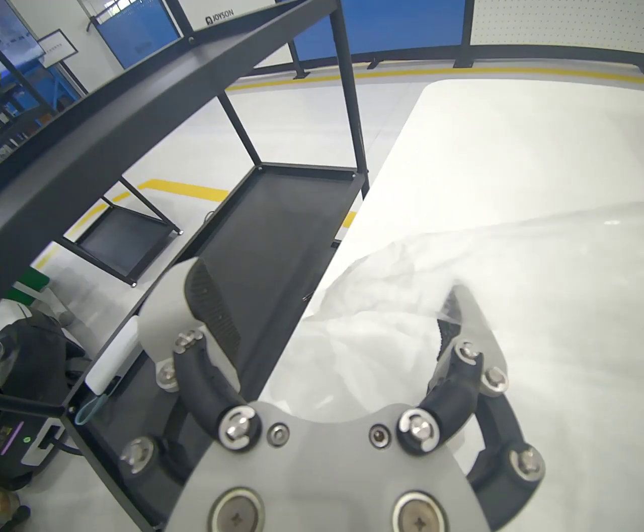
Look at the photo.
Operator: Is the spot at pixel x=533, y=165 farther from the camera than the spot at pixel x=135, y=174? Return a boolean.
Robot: false
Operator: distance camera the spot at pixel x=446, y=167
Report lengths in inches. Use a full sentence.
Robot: The camera sees the spot at pixel x=446, y=167 at a depth of 8.8 inches.
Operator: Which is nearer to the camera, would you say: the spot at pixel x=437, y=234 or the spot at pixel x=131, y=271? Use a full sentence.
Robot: Of the spot at pixel x=437, y=234 and the spot at pixel x=131, y=271, the one in front from the camera's view is the spot at pixel x=437, y=234.
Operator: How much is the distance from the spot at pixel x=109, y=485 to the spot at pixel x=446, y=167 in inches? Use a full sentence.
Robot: The spot at pixel x=109, y=485 and the spot at pixel x=446, y=167 sit about 25.4 inches from each other.
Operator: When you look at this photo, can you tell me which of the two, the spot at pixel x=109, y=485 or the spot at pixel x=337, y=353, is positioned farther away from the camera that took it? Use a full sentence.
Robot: Of the spot at pixel x=109, y=485 and the spot at pixel x=337, y=353, the more distant from the viewpoint is the spot at pixel x=109, y=485.
